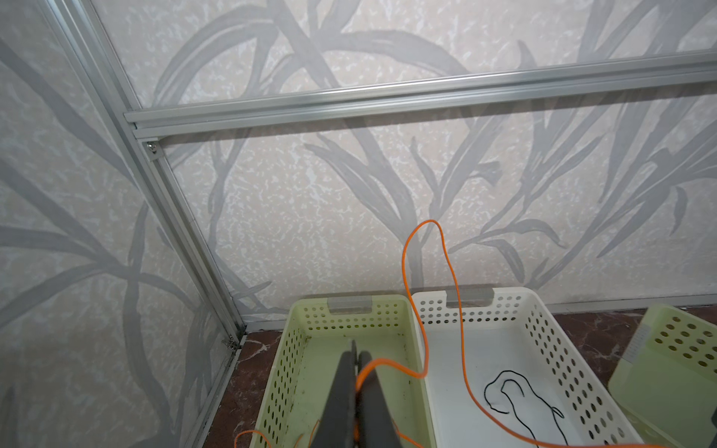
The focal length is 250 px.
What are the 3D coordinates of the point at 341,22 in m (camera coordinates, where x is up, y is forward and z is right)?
(0.223, 0.299, -0.019)

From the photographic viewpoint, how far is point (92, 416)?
0.288 metres

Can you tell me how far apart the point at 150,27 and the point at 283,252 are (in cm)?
33.6

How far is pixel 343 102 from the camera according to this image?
31.1 cm

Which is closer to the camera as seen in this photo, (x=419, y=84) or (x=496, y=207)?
(x=419, y=84)

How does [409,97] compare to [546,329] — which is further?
[546,329]

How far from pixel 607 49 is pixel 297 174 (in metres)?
0.432

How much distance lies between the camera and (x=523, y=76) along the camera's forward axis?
0.297 metres

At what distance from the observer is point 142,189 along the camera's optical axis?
1.200ft

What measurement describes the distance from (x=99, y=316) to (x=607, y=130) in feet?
2.333

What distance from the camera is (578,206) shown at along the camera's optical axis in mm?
420

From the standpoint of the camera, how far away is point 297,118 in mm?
313

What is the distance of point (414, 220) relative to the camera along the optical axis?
435 millimetres

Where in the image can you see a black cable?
[503,391]

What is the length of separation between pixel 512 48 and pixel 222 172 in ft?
1.408

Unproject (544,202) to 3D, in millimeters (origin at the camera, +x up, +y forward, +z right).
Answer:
(32, 416, 311)

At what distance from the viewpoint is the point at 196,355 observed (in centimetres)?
45.1

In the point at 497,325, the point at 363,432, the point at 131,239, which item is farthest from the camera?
the point at 497,325
